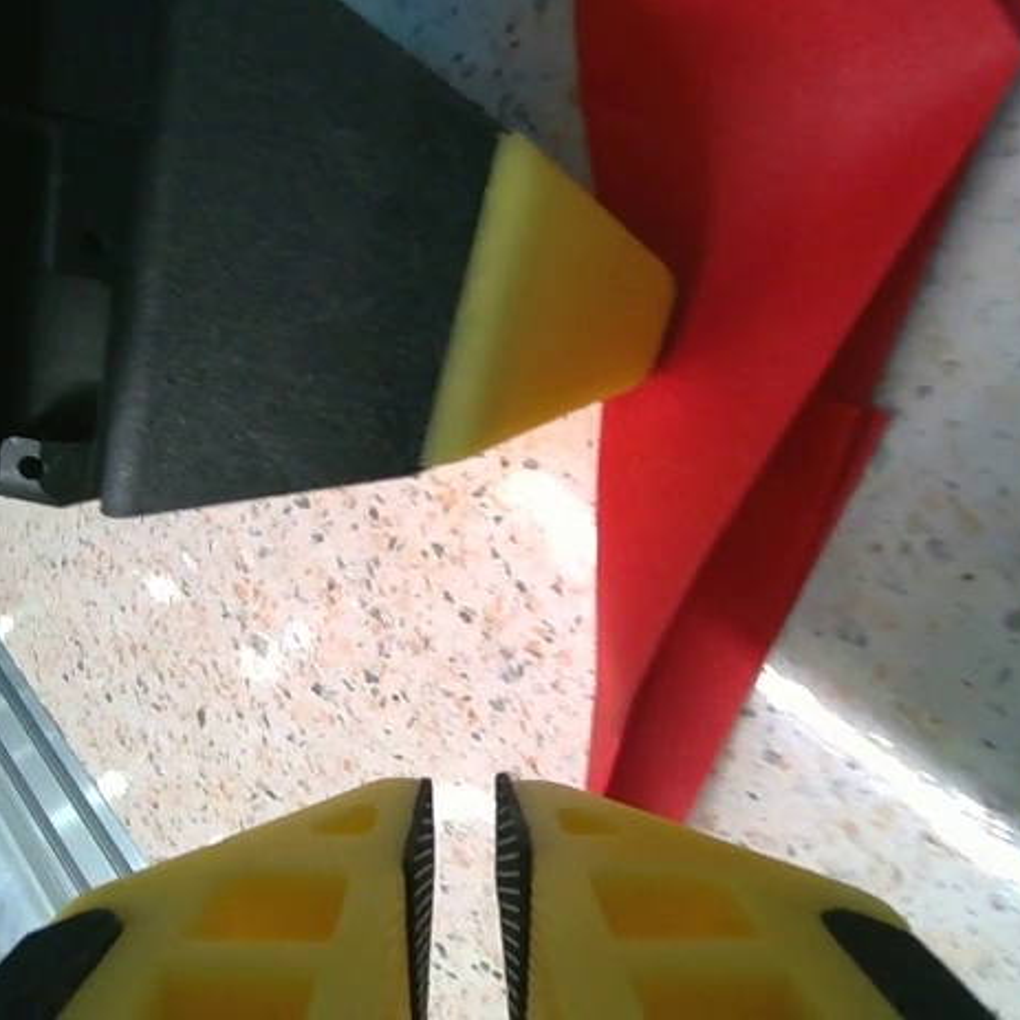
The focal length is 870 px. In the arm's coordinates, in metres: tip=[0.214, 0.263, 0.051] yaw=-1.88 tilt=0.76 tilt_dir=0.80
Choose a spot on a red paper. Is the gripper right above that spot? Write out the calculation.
Red paper: at (785, 115)
Spot straight below the gripper: (648, 706)
Offset right in the image: about 0.016 m
Offset up in the image: about 0.078 m
Image right, in the arm's axes = (cos(yaw), sin(yaw)) = (cos(-1.88), sin(-1.88)) = (-0.304, -0.953)
Image up, in the arm's axes = (-sin(yaw), cos(yaw)) = (0.953, -0.304)
Move = offset right * image right + offset up * image up = 0.016 * (-0.304, -0.953) + 0.078 * (0.953, -0.304) = (0.069, -0.039) m
Target = tip + move = (0.214, 0.263) + (0.069, -0.039) = (0.283, 0.224) m
Distance to move = sqrt(0.069^2 + (-0.039)^2) = 0.079 m
Lined up (within 0.02 m)? 0.079 >= 0.02, so no
